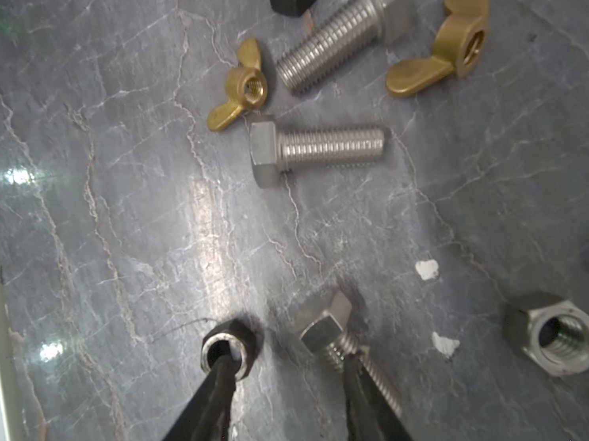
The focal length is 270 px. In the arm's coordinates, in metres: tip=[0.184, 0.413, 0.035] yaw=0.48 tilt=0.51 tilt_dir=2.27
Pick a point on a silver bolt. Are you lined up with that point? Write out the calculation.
Silver bolt: pixel (327, 329)
Spot straight below the gripper: (288, 344)
Gap right in the picture ~ 0.016 m
Gap up in the picture ~ 0.015 m
Picture right, in the arm's axes = (cos(yaw), sin(yaw)) = (cos(0.48), sin(0.48)) = (0.887, 0.462)
Picture up, in the arm's axes = (-sin(yaw), cos(yaw)) = (-0.462, 0.887)
Move = gap right * picture right + gap up * picture up = 0.016 * (0.887, 0.462) + 0.015 * (-0.462, 0.887) = (0.007, 0.021) m
Target = tip + move = (0.184, 0.413) + (0.007, 0.021) = (0.191, 0.434) m
Length of the move = sqrt(0.007**2 + 0.021**2) = 0.022 m
Lined up (within 0.02 m)? 0.022 >= 0.02, so no
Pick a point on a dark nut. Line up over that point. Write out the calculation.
Dark nut: pixel (226, 347)
Spot straight below the gripper: (288, 344)
Gap right in the picture ~ -0.028 m
Gap up in the picture ~ -0.001 m
Picture right, in the arm's axes = (cos(yaw), sin(yaw)) = (cos(0.48), sin(0.48)) = (0.887, 0.462)
Picture up, in the arm's axes = (-sin(yaw), cos(yaw)) = (-0.462, 0.887)
Move = gap right * picture right + gap up * picture up = -0.028 * (0.887, 0.462) + (-0.001) * (-0.462, 0.887) = (-0.024, -0.014) m
Target = tip + move = (0.184, 0.413) + (-0.024, -0.014) = (0.160, 0.399) m
Length of the move = sqrt((-0.024)**2 + (-0.014)**2) = 0.028 m
Lined up to begin with (within 0.02 m)? 0.028 >= 0.02, so no
